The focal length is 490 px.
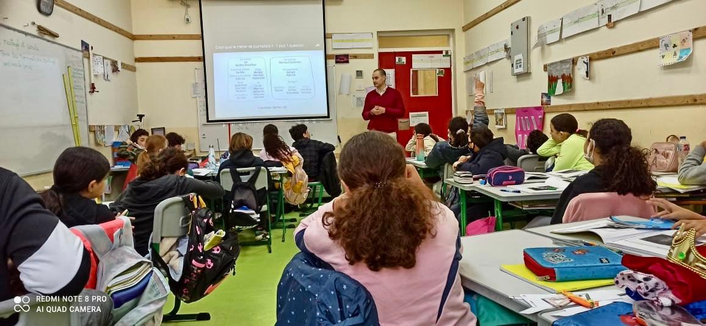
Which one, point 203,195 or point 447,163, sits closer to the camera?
point 203,195

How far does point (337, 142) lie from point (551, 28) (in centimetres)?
332

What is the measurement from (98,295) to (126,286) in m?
0.15

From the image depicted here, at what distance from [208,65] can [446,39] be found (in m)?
3.53

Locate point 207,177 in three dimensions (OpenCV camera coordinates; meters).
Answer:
(-1.48, 0.15, 5.00)

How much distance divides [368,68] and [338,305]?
20.8 ft

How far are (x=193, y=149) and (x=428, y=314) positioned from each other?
20.5 ft

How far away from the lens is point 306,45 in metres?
6.90

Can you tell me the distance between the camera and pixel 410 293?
3.95ft

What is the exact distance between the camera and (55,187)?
6.77ft

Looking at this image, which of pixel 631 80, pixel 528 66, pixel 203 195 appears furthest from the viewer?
pixel 528 66

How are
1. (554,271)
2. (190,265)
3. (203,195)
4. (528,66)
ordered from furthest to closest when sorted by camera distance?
(528,66)
(203,195)
(190,265)
(554,271)

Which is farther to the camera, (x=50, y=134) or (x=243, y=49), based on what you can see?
(x=243, y=49)

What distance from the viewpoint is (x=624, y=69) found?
397 cm

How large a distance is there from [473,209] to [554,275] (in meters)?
2.45

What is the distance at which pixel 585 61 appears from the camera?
4398mm

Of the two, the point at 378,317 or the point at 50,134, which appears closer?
the point at 378,317

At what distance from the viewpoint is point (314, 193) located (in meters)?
6.35

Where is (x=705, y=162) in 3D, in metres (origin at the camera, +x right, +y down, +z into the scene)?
(2.17, -0.01, 3.00)

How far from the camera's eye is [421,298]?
1201mm

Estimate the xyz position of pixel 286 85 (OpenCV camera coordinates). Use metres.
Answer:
(-0.94, -1.09, 6.88)

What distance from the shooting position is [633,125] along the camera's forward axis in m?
3.90

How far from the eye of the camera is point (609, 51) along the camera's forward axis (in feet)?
13.5
